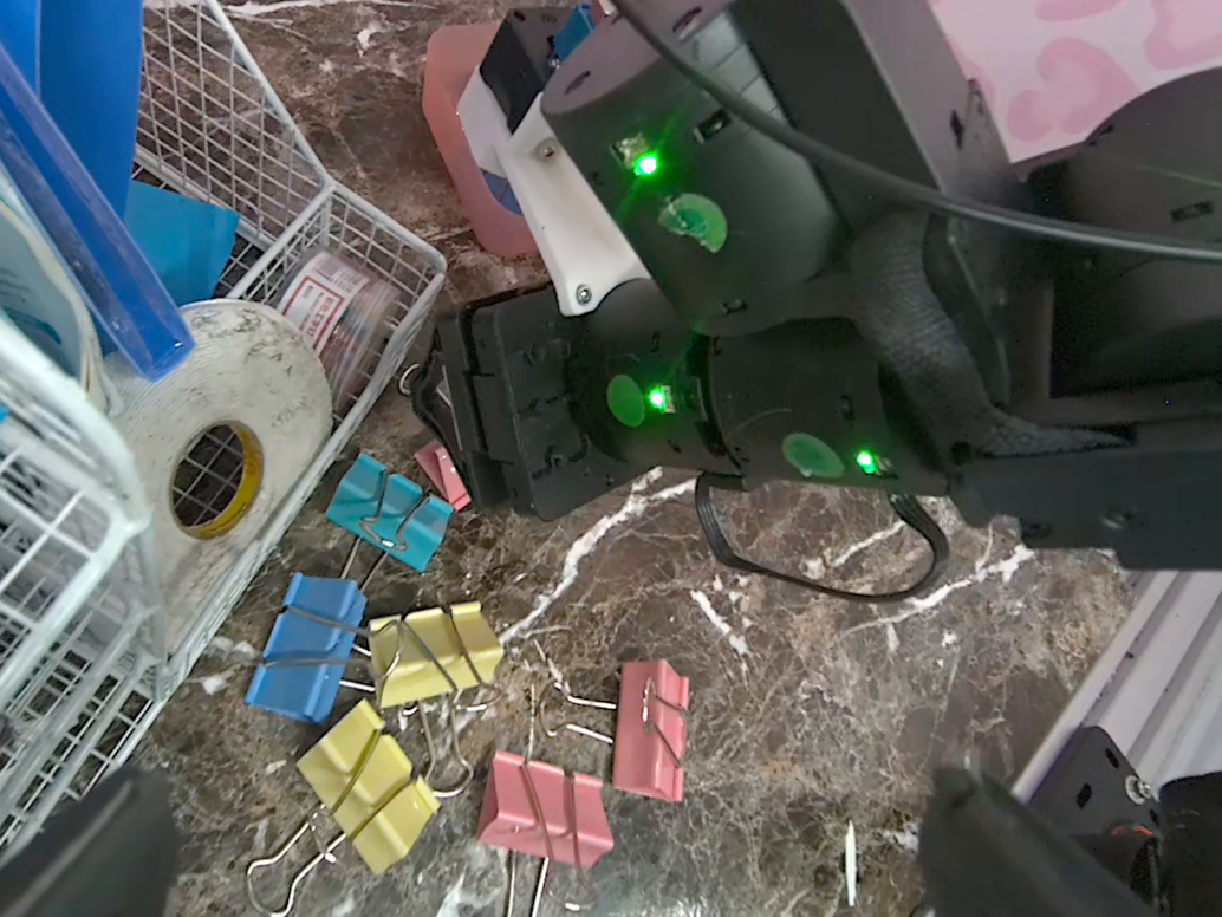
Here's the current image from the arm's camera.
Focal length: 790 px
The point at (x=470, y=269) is 0 millimeters above the work surface.
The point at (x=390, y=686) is 17 millimeters above the work surface.
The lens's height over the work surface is 360 millimeters.
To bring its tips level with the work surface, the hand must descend 259 millimeters.
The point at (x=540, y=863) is 0 millimeters above the work surface.
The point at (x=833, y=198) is 277 millimeters above the work surface.
